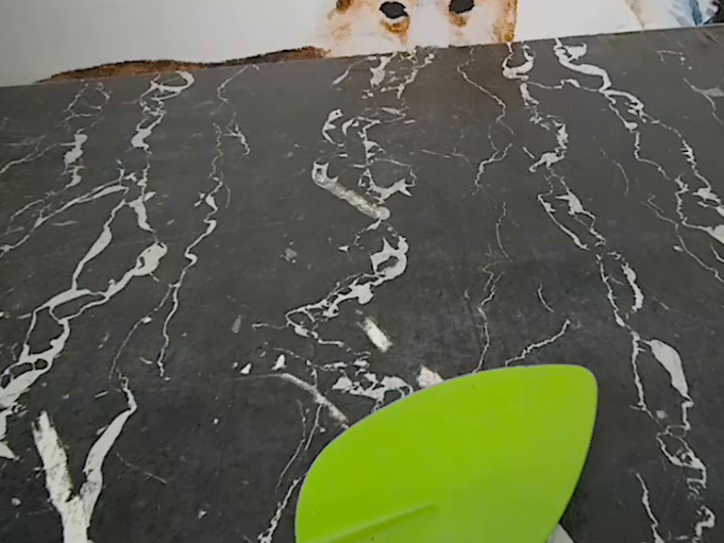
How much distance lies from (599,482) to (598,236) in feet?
0.395

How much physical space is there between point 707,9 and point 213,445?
1.436 feet

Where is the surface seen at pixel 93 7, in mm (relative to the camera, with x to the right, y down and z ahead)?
(-168, -162, 498)

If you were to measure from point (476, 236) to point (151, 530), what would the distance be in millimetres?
165

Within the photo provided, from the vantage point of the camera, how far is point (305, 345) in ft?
0.947

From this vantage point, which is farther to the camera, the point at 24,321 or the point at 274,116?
the point at 274,116

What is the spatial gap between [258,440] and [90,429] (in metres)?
0.059

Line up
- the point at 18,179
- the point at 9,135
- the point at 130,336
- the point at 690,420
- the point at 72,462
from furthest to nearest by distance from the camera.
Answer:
the point at 9,135
the point at 18,179
the point at 130,336
the point at 72,462
the point at 690,420

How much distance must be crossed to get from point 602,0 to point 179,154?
0.986 feet

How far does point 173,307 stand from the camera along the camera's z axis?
1.038 ft

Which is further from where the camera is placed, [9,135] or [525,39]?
[525,39]

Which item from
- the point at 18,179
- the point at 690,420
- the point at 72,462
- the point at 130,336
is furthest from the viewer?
the point at 18,179

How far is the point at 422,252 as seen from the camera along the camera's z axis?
1.048ft

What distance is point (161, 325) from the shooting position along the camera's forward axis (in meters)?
0.309

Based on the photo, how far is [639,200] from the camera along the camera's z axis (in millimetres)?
324

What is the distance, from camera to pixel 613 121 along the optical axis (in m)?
0.377

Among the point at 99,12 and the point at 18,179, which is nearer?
the point at 18,179

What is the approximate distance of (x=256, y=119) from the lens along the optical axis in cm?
42.4

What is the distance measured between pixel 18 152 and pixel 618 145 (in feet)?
1.057

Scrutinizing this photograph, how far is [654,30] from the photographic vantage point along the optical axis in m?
0.456

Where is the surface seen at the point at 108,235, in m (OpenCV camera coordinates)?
(-0.111, -0.017, 0.360)

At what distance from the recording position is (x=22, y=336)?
12.46 inches

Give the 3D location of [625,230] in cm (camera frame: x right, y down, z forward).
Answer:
(12.1, -1.8, 31.0)
